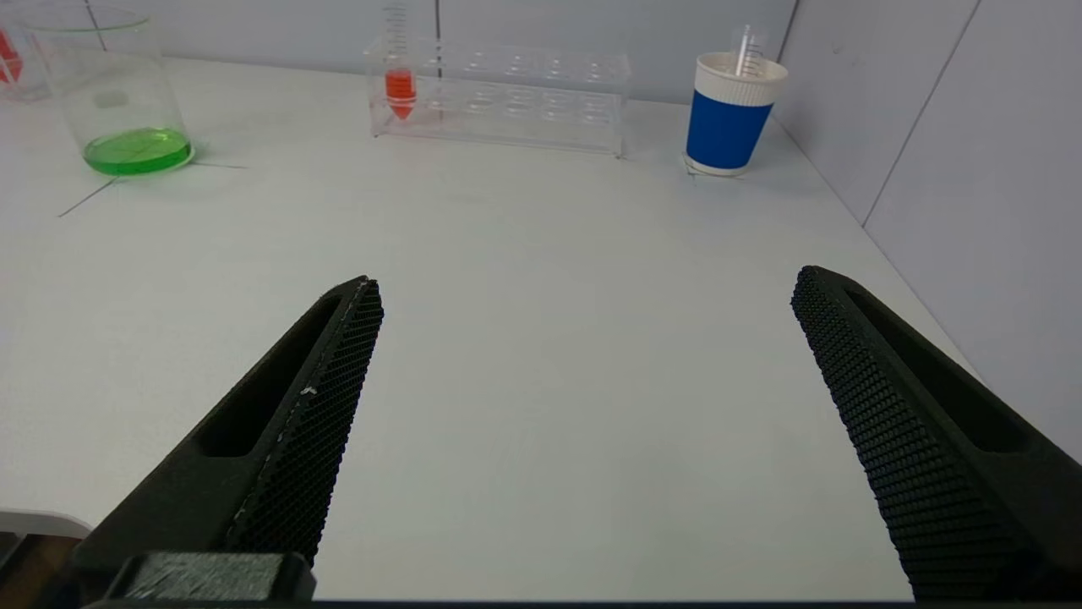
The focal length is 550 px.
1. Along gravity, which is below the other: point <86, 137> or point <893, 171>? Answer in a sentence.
The one that's lower is point <86, 137>.
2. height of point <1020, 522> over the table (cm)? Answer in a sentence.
Measured up from the table, point <1020, 522> is at 16 centimetres.
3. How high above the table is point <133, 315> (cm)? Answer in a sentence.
Relative to the table, the height of point <133, 315> is 0 centimetres.
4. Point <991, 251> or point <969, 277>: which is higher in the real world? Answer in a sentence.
The one that's higher is point <991, 251>.
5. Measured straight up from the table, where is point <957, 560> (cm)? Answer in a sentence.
Point <957, 560> is 15 centimetres above the table.
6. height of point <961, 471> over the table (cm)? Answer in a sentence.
Measured up from the table, point <961, 471> is at 16 centimetres.
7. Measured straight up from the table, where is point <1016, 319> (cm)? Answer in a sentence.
Measured up from the table, point <1016, 319> is at 4 centimetres.
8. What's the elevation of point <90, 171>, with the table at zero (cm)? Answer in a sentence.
Point <90, 171> is 0 centimetres above the table.
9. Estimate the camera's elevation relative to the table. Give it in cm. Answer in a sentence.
The lens's height over the table is 21 centimetres.
